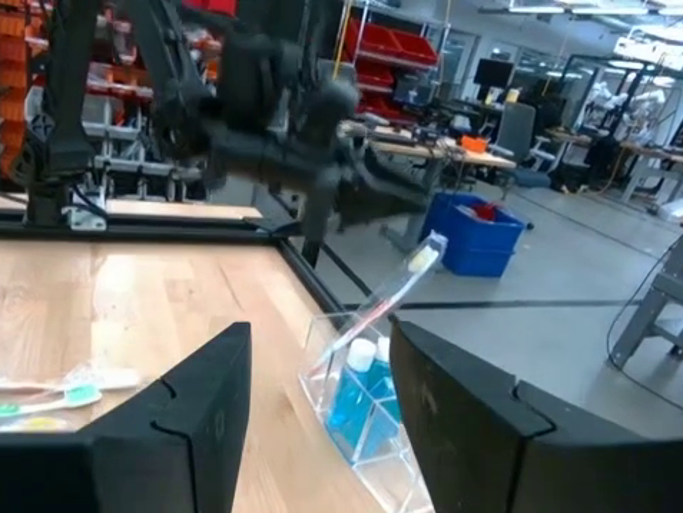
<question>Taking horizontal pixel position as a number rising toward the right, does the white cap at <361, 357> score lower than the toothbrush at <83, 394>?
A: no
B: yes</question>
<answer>A</answer>
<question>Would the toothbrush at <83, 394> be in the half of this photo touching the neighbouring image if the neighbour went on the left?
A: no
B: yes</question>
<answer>B</answer>
